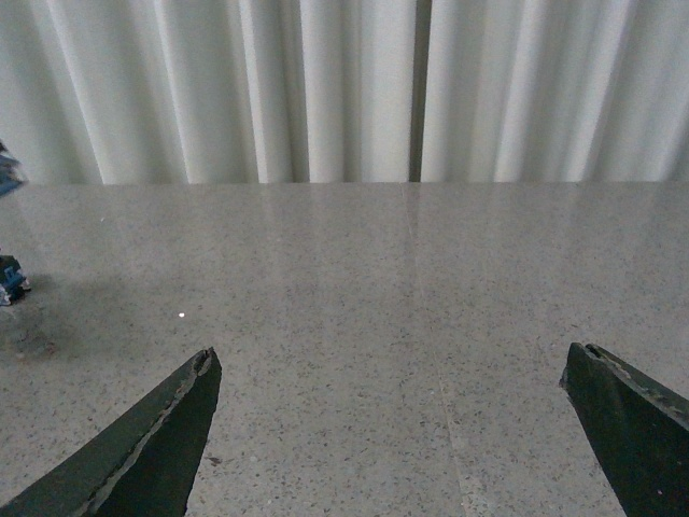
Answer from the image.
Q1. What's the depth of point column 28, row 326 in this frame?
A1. 14.6 inches

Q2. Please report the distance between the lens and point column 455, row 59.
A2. 23.7 inches

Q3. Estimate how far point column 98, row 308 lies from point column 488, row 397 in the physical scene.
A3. 13.6 inches

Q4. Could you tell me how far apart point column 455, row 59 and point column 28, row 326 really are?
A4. 23.6 inches

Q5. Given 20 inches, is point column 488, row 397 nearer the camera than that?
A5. yes

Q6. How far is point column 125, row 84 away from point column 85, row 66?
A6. 2.2 inches

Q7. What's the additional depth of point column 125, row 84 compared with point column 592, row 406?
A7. 22.2 inches

